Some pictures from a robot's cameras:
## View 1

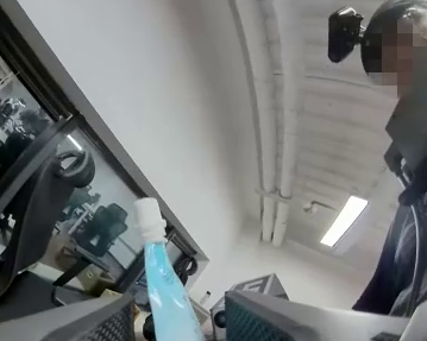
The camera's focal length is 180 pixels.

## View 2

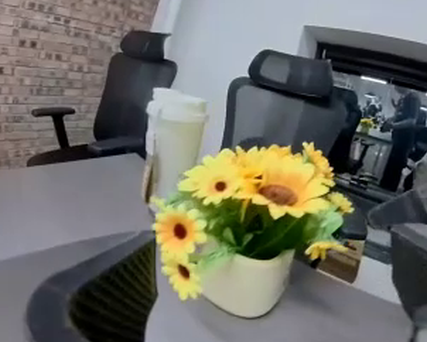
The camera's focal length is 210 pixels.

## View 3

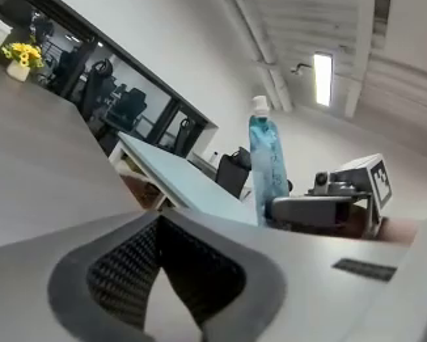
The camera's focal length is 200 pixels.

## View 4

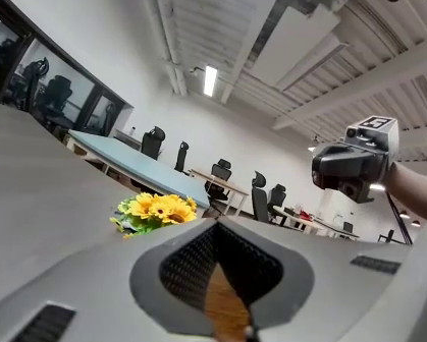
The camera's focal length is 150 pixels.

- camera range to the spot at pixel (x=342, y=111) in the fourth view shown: 2.25 m
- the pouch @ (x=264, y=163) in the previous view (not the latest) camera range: 0.21 m
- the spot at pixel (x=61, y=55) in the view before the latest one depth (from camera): 1.31 m
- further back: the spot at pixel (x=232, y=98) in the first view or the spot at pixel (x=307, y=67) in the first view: The spot at pixel (x=232, y=98) in the first view
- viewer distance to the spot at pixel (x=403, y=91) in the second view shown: 0.77 m
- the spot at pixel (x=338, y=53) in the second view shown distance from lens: 0.88 m
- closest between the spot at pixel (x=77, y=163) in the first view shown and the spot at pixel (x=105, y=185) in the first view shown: The spot at pixel (x=77, y=163) in the first view shown
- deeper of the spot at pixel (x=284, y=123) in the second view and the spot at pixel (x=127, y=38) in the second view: The spot at pixel (x=127, y=38) in the second view
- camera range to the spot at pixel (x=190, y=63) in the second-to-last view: 2.36 m
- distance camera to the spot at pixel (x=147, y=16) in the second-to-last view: 1.54 m
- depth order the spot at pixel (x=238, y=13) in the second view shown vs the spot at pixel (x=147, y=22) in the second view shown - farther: The spot at pixel (x=147, y=22) in the second view shown
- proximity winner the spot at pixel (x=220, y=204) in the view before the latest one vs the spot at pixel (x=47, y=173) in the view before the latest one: The spot at pixel (x=47, y=173) in the view before the latest one
